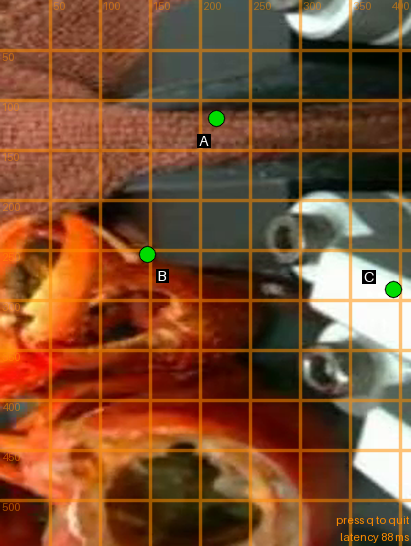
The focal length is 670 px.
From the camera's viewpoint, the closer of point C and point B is point C.
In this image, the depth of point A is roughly 113 mm.
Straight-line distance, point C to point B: 51 mm.
